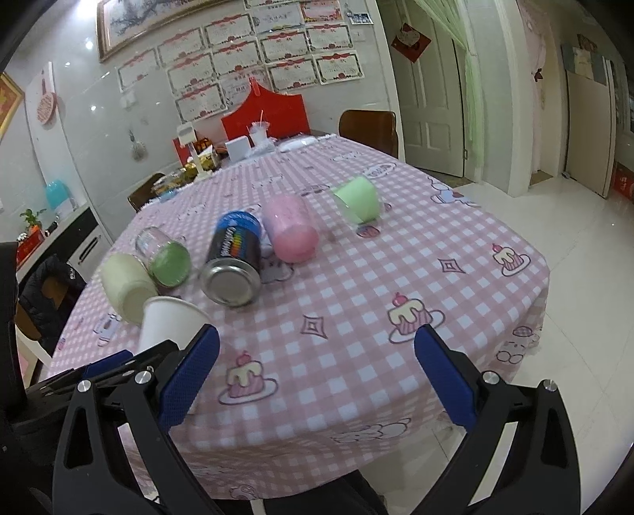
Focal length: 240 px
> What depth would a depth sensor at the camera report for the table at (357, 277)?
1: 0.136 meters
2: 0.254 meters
2: 0.254 meters
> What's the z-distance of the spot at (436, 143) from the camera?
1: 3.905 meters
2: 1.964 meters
2: 1.964 meters
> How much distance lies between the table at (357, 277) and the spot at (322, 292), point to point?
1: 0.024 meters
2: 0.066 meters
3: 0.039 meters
3: 0.039 meters
